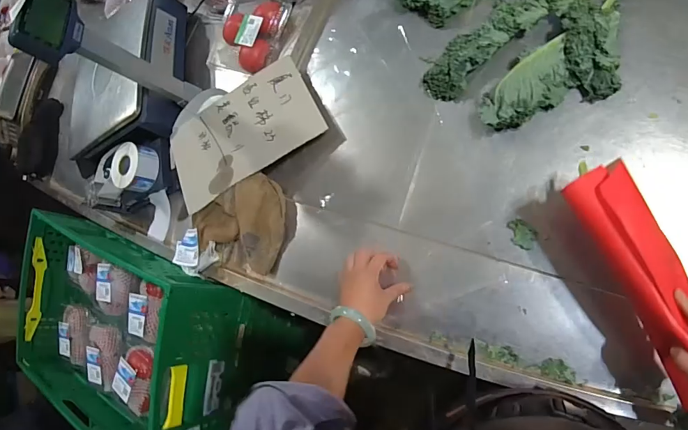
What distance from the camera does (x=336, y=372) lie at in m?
0.491

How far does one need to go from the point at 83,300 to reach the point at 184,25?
0.668 m

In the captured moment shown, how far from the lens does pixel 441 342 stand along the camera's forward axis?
2.003 ft

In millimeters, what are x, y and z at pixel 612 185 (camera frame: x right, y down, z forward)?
(297, -38, 412)

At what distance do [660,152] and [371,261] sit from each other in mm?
479

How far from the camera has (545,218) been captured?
0.582m

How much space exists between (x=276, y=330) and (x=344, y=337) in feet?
1.349

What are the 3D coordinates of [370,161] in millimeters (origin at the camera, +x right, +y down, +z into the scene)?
(42, -89, 712)

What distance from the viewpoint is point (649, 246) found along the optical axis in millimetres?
383

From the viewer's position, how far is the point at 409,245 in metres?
0.654

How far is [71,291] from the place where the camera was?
929 millimetres

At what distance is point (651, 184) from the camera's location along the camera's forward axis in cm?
52.2

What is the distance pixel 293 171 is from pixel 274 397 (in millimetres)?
426

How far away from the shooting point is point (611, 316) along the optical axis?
1.945 feet

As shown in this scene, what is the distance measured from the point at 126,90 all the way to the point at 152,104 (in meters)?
0.067

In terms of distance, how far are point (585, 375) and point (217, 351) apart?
627 millimetres

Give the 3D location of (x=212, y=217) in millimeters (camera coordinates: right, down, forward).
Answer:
(-232, 1, 724)

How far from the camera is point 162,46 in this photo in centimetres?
80.5
